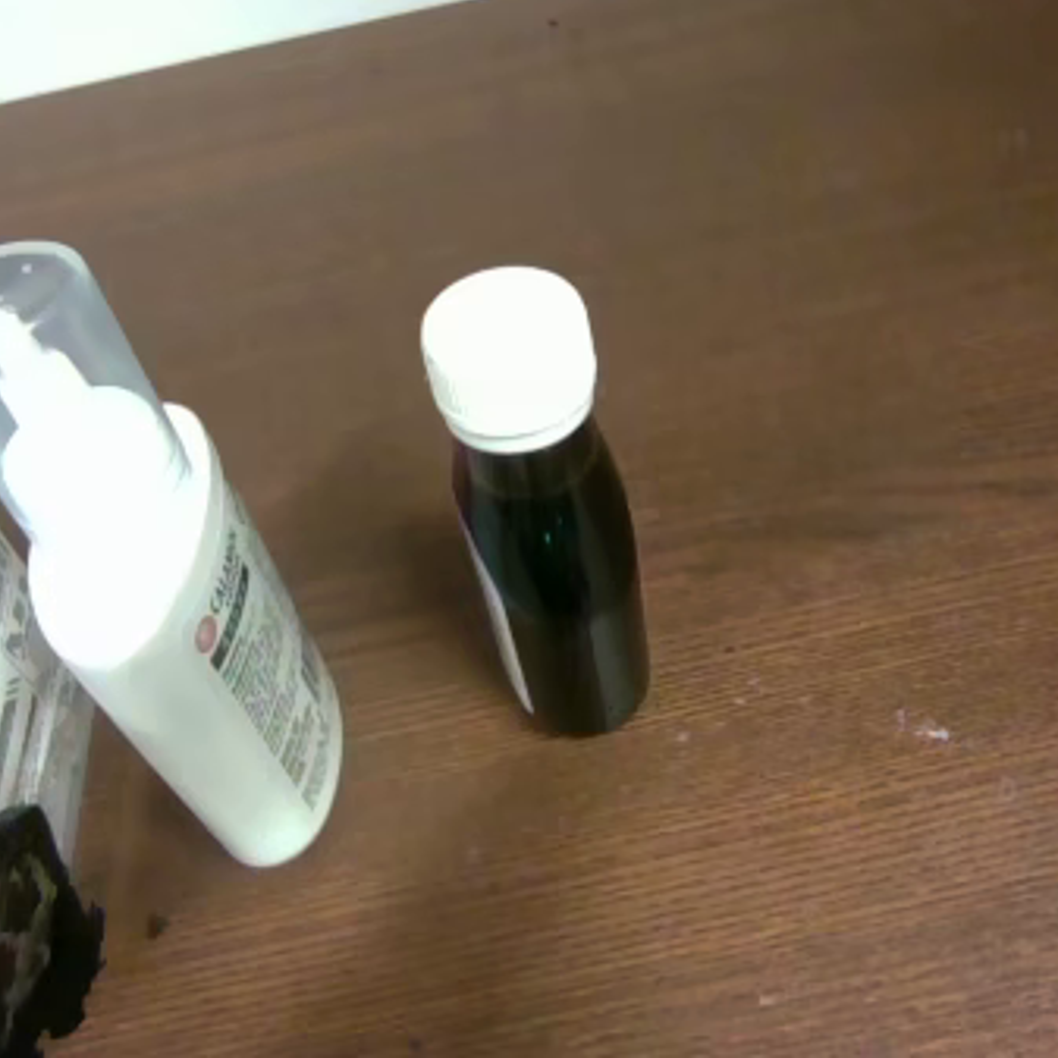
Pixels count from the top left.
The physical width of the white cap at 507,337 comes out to 3 cm.
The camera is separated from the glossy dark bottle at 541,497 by 19 cm.
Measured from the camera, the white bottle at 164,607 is 17 cm away.
